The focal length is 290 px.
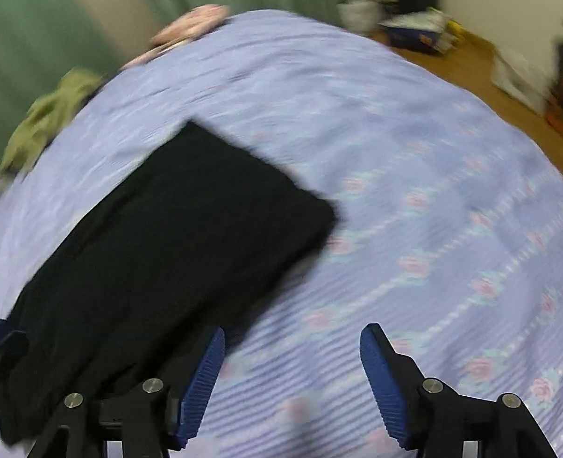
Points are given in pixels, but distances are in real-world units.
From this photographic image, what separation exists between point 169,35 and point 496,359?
1.249 meters

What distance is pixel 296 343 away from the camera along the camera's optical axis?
19.4 cm

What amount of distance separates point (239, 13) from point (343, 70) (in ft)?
5.352

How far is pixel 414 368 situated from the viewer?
76mm

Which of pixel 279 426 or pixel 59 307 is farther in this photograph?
pixel 59 307

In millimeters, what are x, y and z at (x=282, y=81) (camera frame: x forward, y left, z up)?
(420, -1, 237)

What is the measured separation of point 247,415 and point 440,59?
1.875 meters

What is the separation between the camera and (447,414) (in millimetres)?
54

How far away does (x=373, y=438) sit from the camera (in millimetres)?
142

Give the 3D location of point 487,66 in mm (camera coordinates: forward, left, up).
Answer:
(1170, -1188, 996)

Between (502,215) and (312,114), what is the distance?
24.8cm

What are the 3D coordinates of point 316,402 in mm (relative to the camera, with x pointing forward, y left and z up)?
(166, -22, -115)

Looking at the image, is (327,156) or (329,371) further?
(327,156)

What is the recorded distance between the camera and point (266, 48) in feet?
1.765

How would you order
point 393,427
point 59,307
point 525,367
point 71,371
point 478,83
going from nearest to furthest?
point 393,427 < point 525,367 < point 71,371 < point 59,307 < point 478,83

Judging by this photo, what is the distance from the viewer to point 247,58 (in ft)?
1.714

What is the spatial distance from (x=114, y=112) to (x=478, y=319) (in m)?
0.802

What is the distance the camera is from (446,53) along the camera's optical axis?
132.5cm

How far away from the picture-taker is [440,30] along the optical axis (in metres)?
1.214

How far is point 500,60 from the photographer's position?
91.7 cm

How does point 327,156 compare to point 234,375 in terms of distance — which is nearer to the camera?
point 234,375

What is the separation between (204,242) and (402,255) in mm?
165

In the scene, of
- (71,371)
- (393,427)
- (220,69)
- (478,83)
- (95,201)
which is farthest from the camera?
(478,83)
